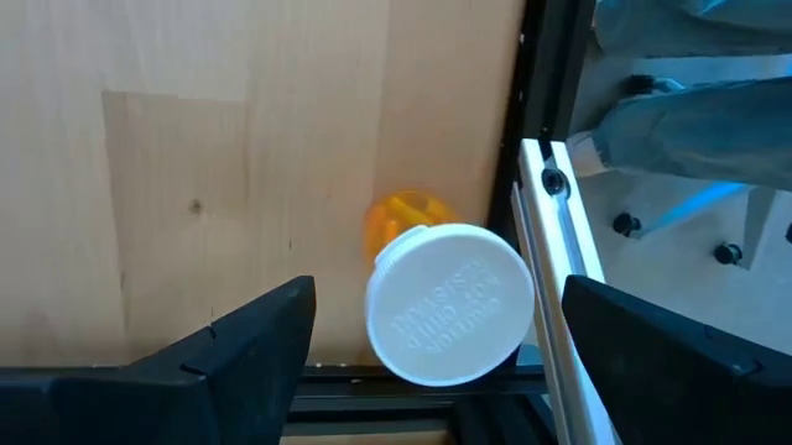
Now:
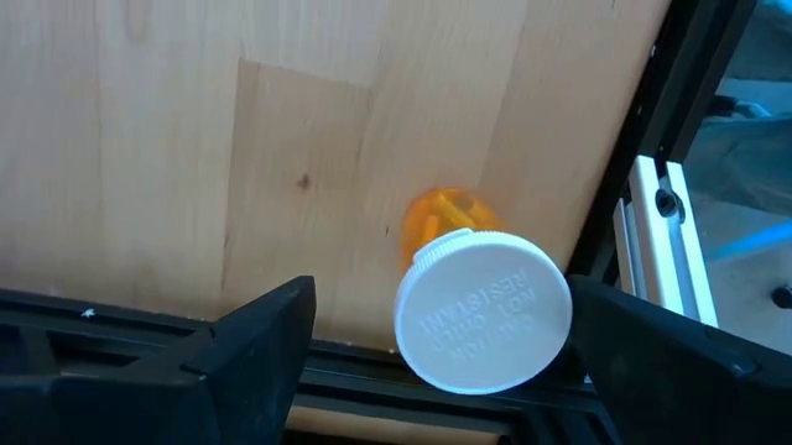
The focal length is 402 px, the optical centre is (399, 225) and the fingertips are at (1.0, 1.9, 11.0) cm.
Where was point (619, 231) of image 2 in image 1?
[516, 212]
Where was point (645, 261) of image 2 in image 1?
[538, 237]
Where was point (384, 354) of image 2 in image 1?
[320, 369]
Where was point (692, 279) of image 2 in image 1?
[580, 249]
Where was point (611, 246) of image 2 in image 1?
[514, 228]
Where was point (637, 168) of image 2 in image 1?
[524, 151]
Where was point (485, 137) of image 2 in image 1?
[371, 139]
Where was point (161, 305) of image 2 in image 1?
[61, 356]
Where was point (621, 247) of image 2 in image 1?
[520, 227]
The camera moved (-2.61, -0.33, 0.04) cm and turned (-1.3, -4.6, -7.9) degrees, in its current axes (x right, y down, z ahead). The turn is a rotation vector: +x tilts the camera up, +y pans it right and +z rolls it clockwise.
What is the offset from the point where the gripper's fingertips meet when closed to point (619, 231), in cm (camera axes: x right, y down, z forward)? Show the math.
Same point in image 1: (516, 212)
Lens distortion: small
Corrected for the turn = (516, 212) rotated by (1.3, 4.6, 7.9) degrees = (553, 221)
Parallax in x = 553 - 619 = -66 px
Pixels from centre = 553 - 399 = 154 px
Depth = (focal length × move right - pixels from centre × move ahead) / parallax = (402 × (-2.61) - 154 × 0.04) / (-66) = (-1049.22 - 6.16) / (-66) = -1055.38 / (-66) = 16.0 cm
Right of the camera = (x - centre x) × depth / focal length = (619 - 399) × 16.0 / 402 = 8.8 cm
Down from the camera = (y - centre y) × depth / focal length = (231 - 225) × 16.0 / 402 = 0.2 cm
From the fingertips = (right, down, depth) - fingertips = (8.8, 0.2, 16.0) - (1.0, 1.9, 11.0) = (7.8, -1.7, 5.0) cm
Would the fingertips close on that exact spot? no
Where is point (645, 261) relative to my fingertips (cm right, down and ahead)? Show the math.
Same point in image 1: (538, 237)
Lens distortion: small
Corrected for the turn = (538, 237) rotated by (1.3, 4.6, 7.9) degrees = (573, 250)
Parallax in x = 573 - 645 = -72 px
Pixels from centre = 573 - 399 = 174 px
Depth = (focal length × move right - pixels from centre × move ahead) / parallax = (402 × (-2.61) - 174 × 0.04) / (-72) = (-1049.22 - 6.96) / (-72) = -1056.18 / (-72) = 14.7 cm
Right of the camera = (x - centre x) × depth / focal length = (645 - 399) × 14.7 / 402 = 9.0 cm
Down from the camera = (y - centre y) × depth / focal length = (261 - 225) × 14.7 / 402 = 1.3 cm
From the fingertips = (right, down, depth) - fingertips = (9.0, 1.3, 14.7) - (1.0, 1.9, 11.0) = (8.0, -0.6, 3.7) cm
Would the fingertips close on that exact spot? no
